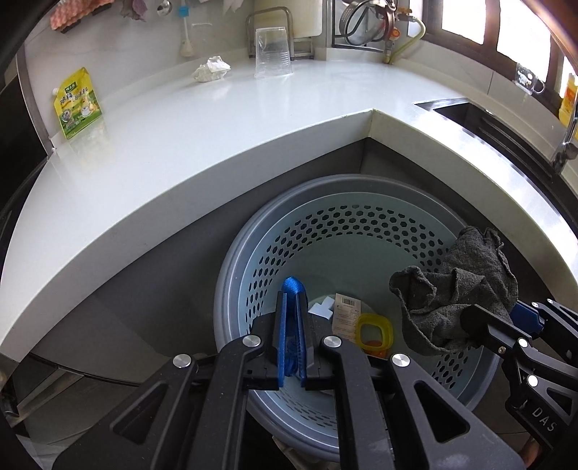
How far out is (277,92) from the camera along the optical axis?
0.737 ft

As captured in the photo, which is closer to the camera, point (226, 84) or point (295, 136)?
point (295, 136)

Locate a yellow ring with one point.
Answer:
(373,329)

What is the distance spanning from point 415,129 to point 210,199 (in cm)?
19.8

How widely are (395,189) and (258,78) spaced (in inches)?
10.80

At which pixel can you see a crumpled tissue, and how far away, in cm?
(211, 69), 28.6 cm

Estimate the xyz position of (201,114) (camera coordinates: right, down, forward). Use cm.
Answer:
(-9.2, -13.4, 19.3)

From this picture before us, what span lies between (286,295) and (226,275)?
62 mm

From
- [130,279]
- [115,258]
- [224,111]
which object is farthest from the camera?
[224,111]

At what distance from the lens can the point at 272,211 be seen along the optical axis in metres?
0.195

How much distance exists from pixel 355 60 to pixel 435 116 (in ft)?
1.522

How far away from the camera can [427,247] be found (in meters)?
0.234

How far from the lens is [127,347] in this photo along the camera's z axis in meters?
0.164

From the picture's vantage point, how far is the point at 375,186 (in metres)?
0.221

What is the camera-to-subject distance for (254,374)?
0.066 meters

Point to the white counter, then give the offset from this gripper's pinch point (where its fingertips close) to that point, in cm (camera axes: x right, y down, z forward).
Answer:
(217, 138), offset (-5.6, -11.6, 2.3)

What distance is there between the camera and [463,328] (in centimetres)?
9.6

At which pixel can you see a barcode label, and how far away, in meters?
(347,311), 0.375 meters

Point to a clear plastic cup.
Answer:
[272, 54]

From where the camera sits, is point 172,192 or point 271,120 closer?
point 172,192

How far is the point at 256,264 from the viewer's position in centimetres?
20.3

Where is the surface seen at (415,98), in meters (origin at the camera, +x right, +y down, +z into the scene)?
(0.195, -0.221, 0.247)

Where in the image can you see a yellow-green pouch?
(76, 102)
